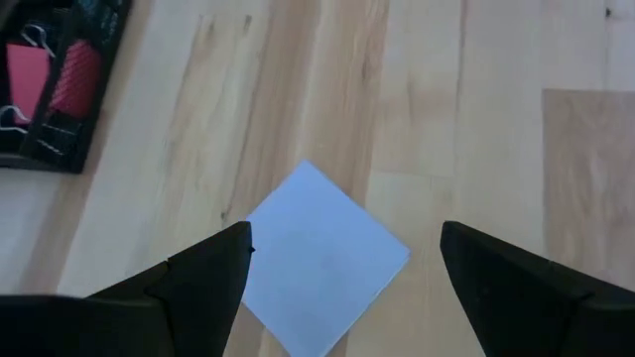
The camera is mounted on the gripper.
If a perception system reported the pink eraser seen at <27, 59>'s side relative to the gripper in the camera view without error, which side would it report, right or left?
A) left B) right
A)
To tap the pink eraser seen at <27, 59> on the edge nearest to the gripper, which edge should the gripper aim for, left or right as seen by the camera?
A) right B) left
A)
